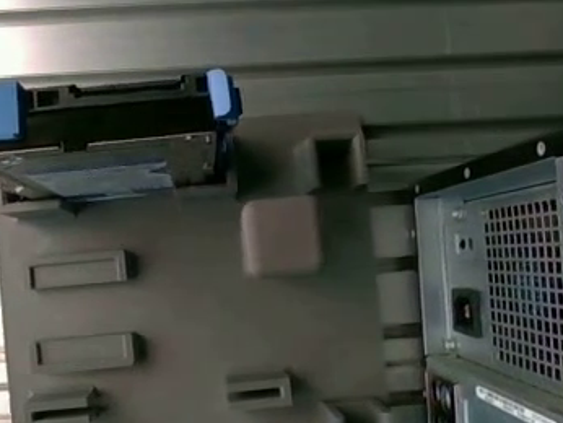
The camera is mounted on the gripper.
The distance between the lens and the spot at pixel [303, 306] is 38 cm.
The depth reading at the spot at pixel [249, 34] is 39 cm.
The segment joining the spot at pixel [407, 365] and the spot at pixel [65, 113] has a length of 26 cm.
